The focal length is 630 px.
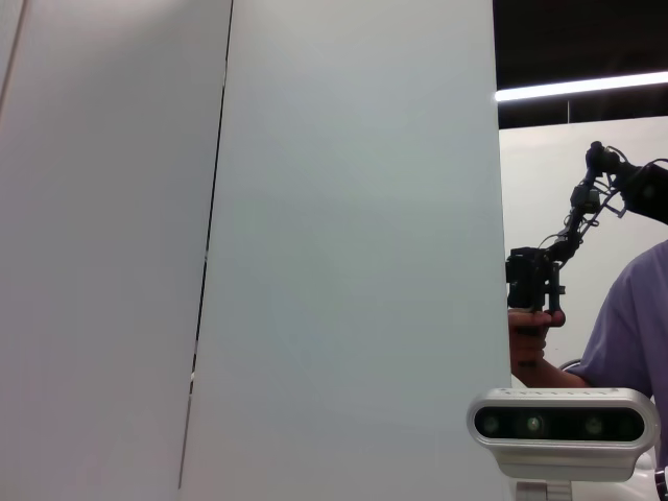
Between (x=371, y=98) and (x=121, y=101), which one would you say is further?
(x=371, y=98)

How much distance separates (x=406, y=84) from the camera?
0.900m

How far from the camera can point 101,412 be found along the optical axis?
2.029 ft

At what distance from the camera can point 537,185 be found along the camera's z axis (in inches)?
139.08

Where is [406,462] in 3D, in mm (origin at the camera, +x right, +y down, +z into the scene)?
(94, 246, 748)

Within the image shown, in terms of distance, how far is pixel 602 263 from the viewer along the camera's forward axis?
332.5 cm

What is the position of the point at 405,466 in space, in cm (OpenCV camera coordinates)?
(9.2, 24.9, 74.7)

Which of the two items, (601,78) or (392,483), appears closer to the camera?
(392,483)

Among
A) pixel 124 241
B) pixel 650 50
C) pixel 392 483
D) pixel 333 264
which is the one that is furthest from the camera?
pixel 650 50

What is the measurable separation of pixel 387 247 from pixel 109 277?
0.358 m

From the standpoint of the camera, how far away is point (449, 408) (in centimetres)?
76.0

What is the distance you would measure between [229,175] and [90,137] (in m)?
0.307

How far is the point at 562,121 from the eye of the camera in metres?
4.287

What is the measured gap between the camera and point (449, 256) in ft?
2.682

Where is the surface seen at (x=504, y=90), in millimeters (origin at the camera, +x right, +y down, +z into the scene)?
(1232, -1129, 4426)

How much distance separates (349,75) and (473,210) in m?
0.271

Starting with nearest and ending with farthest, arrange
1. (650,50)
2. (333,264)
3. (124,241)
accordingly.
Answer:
(124,241) → (333,264) → (650,50)

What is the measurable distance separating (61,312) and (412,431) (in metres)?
0.420

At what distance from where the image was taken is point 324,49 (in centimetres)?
94.0

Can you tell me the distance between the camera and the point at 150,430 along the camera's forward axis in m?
0.711

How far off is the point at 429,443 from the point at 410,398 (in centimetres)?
5.5

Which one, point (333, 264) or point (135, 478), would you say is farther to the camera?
point (333, 264)

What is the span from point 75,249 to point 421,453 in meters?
0.446
